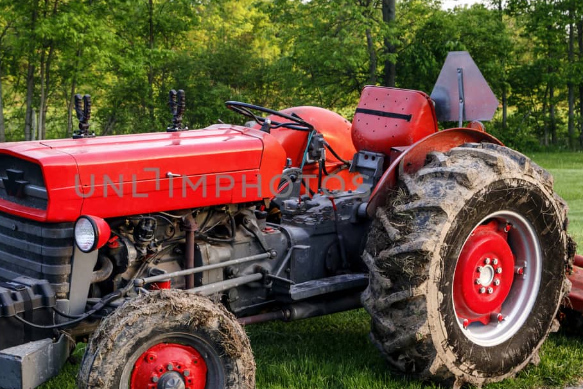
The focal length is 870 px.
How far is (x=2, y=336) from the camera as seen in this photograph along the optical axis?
153 inches

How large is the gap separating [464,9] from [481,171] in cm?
2114

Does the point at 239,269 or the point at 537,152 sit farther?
the point at 537,152

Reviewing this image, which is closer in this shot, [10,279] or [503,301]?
[10,279]

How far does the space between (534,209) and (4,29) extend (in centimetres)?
1996

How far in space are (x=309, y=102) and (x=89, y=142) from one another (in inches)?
789

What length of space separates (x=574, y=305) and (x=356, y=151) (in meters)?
1.66

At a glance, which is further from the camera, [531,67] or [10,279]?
[531,67]

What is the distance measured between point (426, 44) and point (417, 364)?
20.0 metres

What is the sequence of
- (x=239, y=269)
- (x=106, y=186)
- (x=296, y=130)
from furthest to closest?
1. (x=296, y=130)
2. (x=239, y=269)
3. (x=106, y=186)

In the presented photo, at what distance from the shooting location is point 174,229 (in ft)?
14.6

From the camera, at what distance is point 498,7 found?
27.1 meters

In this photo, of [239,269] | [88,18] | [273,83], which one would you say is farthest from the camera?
[273,83]

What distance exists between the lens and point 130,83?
25.1 metres

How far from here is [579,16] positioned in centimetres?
2572

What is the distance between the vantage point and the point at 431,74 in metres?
23.9

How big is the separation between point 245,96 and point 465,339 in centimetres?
2170

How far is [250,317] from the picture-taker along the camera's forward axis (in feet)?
15.7

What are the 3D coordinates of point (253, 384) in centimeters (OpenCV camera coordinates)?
(-18, 89, 410)

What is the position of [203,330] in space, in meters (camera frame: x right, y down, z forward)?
(-0.41, 0.62, 3.96)

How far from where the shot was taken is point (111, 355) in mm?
3679

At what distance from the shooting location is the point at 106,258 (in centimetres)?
425

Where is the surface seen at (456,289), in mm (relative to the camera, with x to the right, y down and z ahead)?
(907, 522, 4896)
